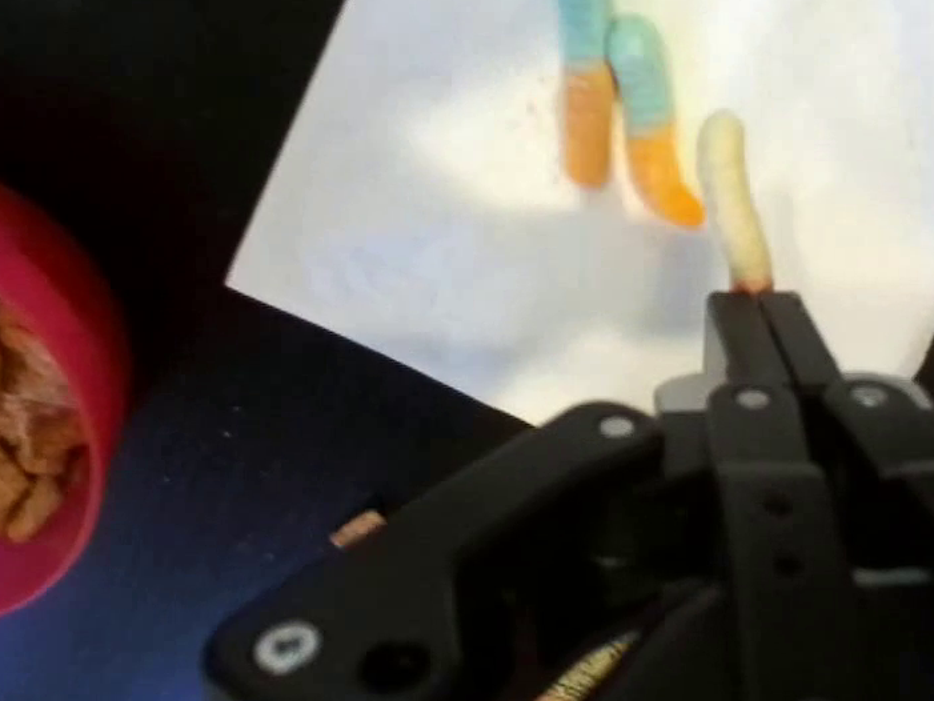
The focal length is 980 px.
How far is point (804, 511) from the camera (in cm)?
9.6
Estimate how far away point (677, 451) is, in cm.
12.4
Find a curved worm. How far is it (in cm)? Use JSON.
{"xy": [636, 44], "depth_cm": 21.3}
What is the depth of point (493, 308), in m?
0.25
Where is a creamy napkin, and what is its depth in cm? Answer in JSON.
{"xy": [926, 47], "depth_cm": 22.0}
